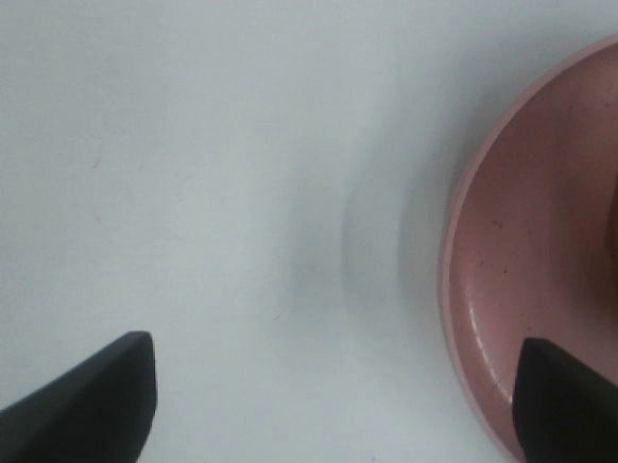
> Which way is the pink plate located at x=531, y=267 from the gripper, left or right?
right
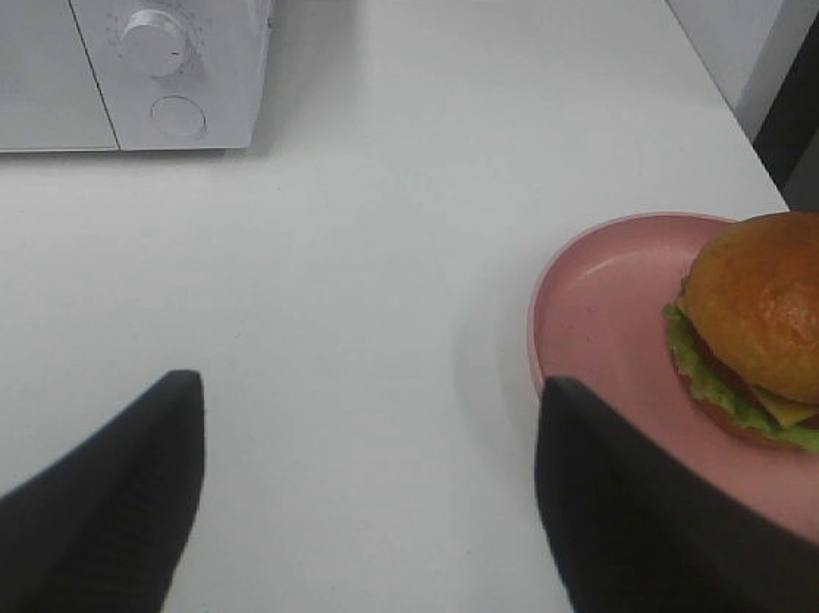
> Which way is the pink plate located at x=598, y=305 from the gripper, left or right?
right
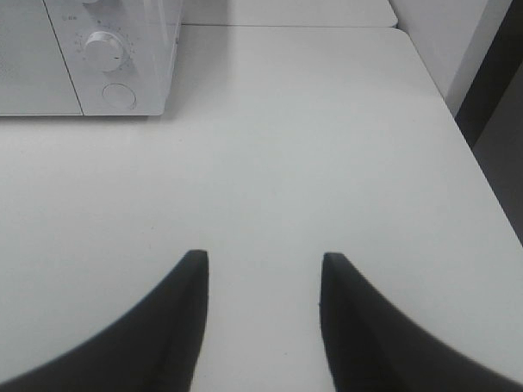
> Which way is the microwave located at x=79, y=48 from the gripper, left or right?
left
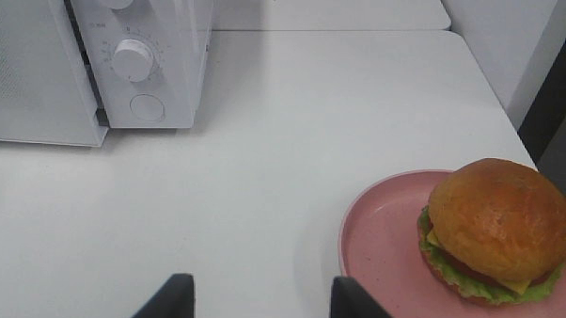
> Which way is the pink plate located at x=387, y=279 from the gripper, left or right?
right
